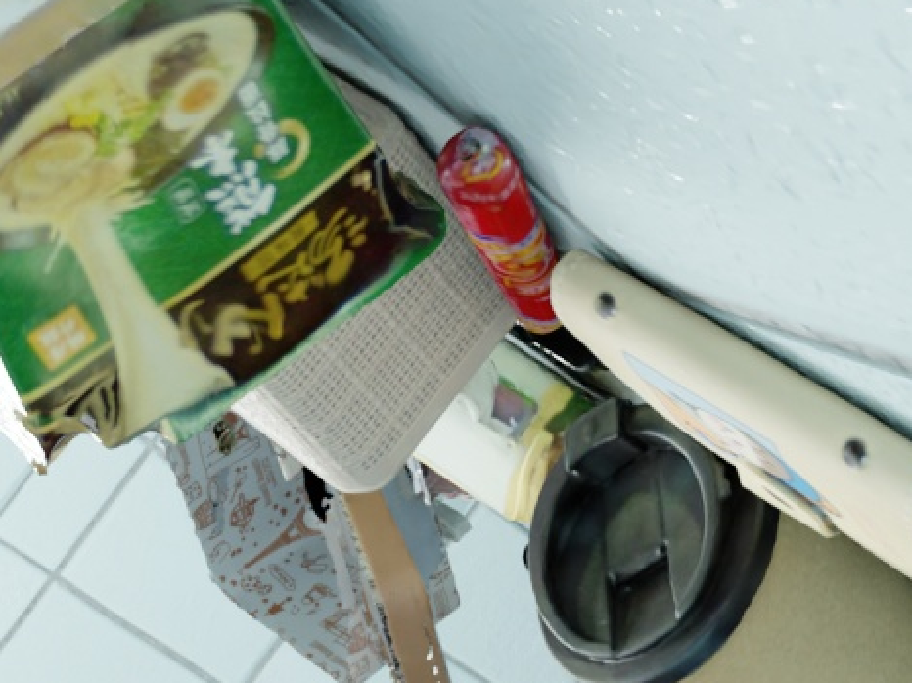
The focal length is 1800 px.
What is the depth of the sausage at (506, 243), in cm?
47.2
